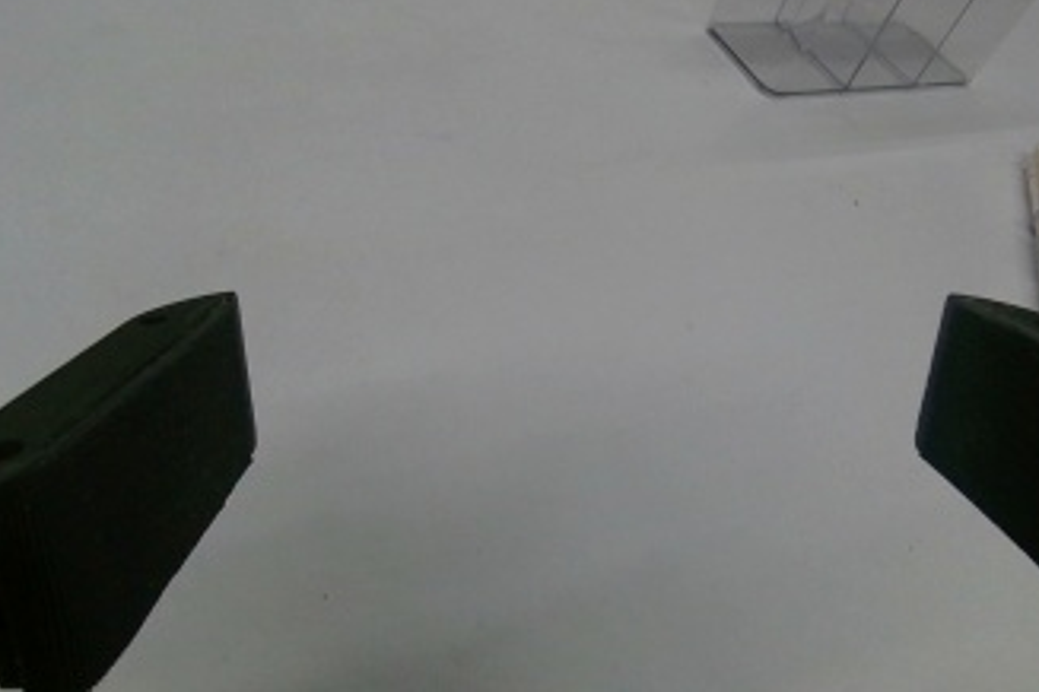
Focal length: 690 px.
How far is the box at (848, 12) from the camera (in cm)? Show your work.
Physical size ~ 14.1 cm
Edges: (713, 12), (1021, 12)
Apparent size = 1021 - 713 = 308 px
Depth = focal length * physical size / apparent size = 690 * 14.1 / 308 = 31.6 cm
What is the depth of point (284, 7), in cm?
26.8
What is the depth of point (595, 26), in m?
0.306
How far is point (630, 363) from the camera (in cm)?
19.2
